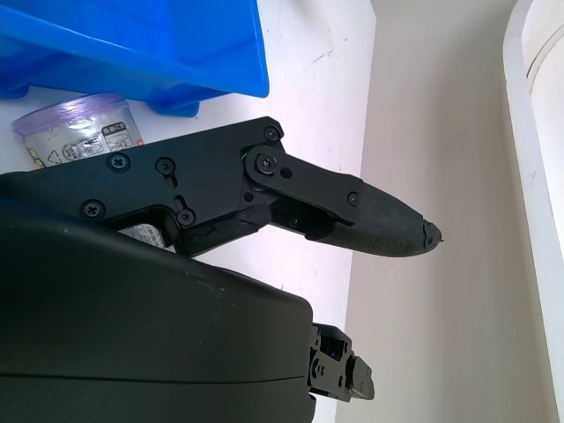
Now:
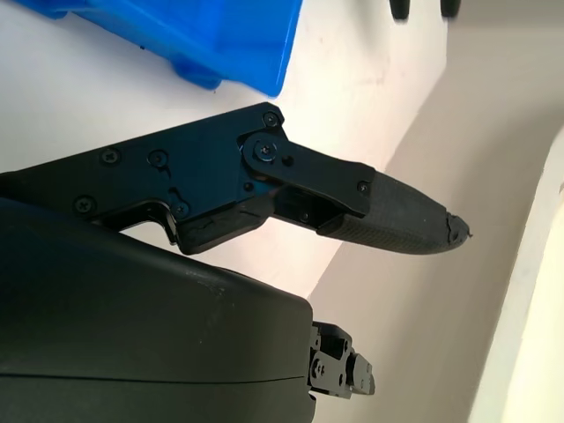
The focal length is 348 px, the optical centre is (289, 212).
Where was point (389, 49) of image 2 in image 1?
[328, 17]
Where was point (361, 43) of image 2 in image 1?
[304, 19]
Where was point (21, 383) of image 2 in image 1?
on the gripper
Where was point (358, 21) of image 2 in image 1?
out of view
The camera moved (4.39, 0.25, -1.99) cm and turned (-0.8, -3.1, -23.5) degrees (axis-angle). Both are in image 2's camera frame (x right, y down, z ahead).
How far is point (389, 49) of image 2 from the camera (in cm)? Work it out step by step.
In image 1: (328, 17)
Lens distortion: small
With the camera's turn undone = (328, 17) rotated by (0.8, 3.1, 23.5) degrees = (424, 44)
Disparity in x = 424 − 389 = 35 px
Pixels from centre = 424 − 289 = 135 px
Depth = (focal length × move right − pixels from centre × move ahead) ÷ disparity = (348 × 4.39 − 135 × (-1.99)) ÷ 35 = (1527.72 − (-268.65)) ÷ 35 = 1796.37 ÷ 35 = 51.3 cm
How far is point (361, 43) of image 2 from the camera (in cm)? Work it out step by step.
In image 1: (304, 19)
Lens distortion: small
With the camera's turn undone = (304, 19) rotated by (0.8, 3.1, 23.5) degrees = (401, 37)
Disparity in x = 401 − 361 = 40 px
Pixels from centre = 401 − 289 = 112 px
Depth = (focal length × move right − pixels from centre × move ahead) ÷ disparity = (348 × 4.39 − 112 × (-1.99)) ÷ 40 = (1527.72 − (-222.88)) ÷ 40 = 1750.6 ÷ 40 = 43.8 cm
